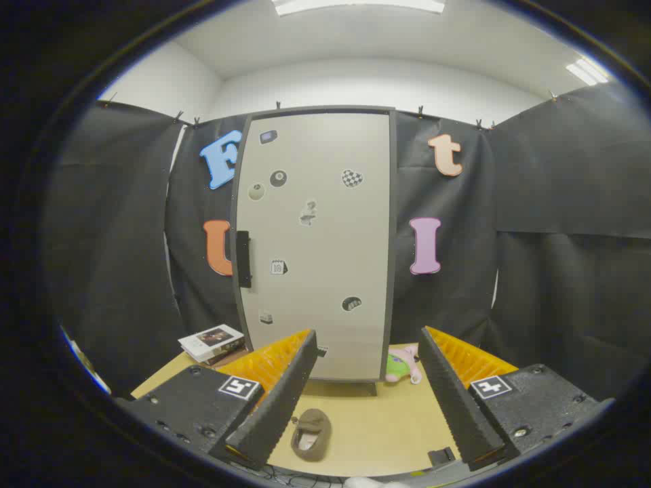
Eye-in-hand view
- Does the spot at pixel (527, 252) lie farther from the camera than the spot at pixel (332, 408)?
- Yes.
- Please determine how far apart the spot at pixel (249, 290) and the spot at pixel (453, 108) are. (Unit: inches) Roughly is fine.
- Approx. 60 inches.
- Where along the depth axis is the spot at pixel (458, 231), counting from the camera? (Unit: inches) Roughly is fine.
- Approx. 37 inches.
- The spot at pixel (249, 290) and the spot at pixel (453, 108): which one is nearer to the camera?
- The spot at pixel (249, 290).
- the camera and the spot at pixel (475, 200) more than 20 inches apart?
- Yes.
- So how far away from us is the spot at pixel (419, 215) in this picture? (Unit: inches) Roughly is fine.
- Approx. 38 inches.
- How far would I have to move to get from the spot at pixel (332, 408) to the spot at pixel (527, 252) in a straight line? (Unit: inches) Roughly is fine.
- Approx. 43 inches.
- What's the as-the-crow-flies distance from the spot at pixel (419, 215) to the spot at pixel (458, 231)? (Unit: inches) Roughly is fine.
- Approx. 9 inches.
